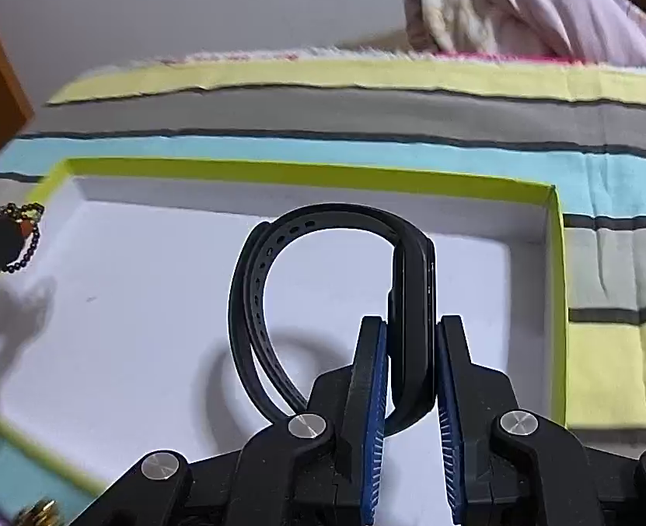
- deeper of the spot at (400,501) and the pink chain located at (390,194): No pink chain in this image
